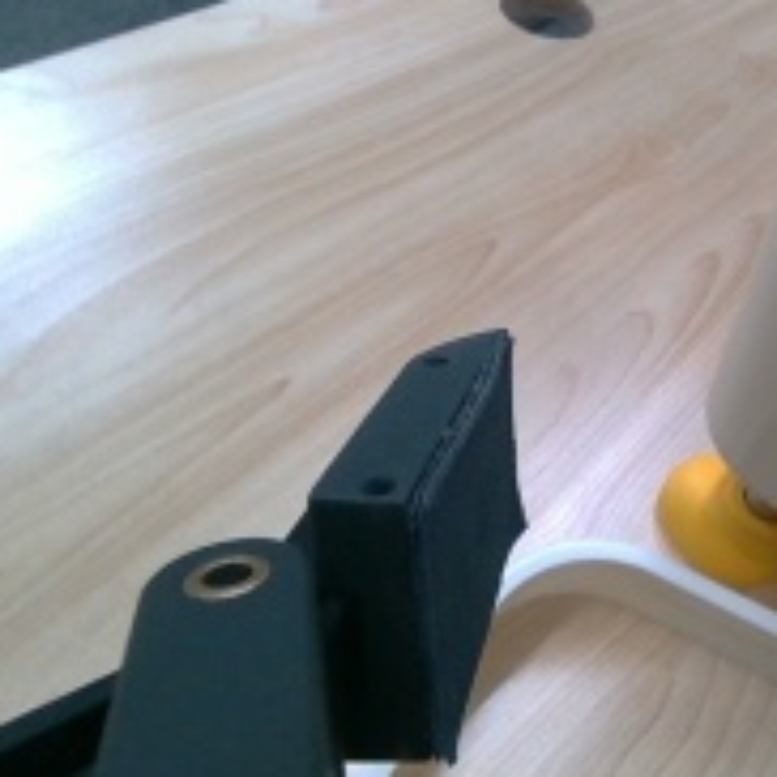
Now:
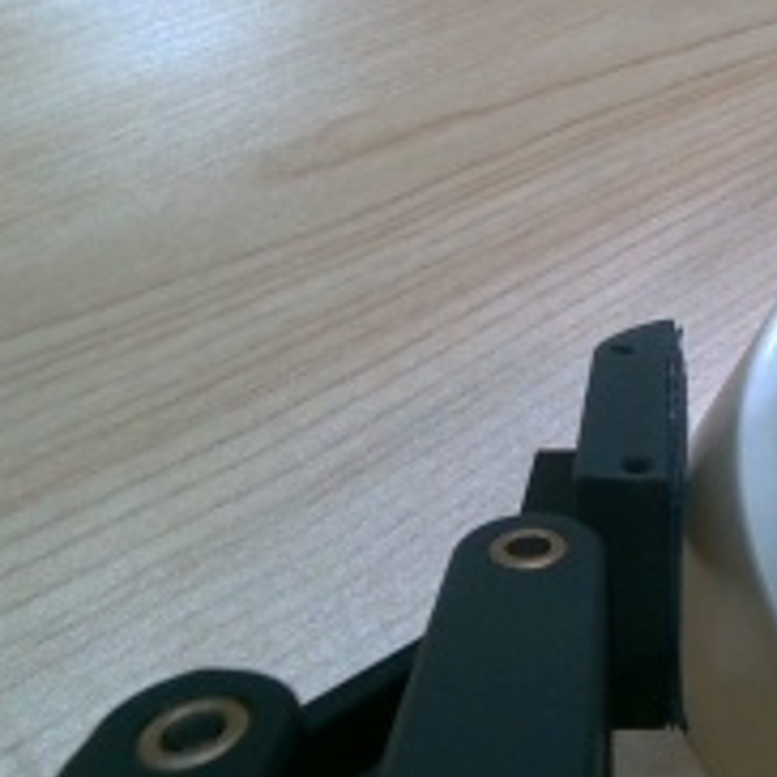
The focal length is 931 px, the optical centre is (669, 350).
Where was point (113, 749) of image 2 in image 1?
on the gripper
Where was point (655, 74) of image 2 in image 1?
hidden
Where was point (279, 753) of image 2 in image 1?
on the gripper
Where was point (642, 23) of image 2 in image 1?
hidden
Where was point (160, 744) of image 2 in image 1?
on the gripper
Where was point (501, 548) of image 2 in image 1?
on the gripper
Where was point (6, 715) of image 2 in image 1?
out of view
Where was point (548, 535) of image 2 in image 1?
on the gripper
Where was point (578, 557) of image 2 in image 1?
on the gripper
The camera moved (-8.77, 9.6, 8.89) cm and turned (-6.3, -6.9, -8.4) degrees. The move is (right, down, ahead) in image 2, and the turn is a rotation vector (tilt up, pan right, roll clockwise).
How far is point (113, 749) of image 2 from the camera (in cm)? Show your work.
Same point in image 1: it moves with the camera, so can't triangulate
Estimated depth ≈ 5.4 cm
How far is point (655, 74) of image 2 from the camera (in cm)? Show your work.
Same point in image 1: hidden, so can't triangulate
Estimated depth ≈ 16.5 cm
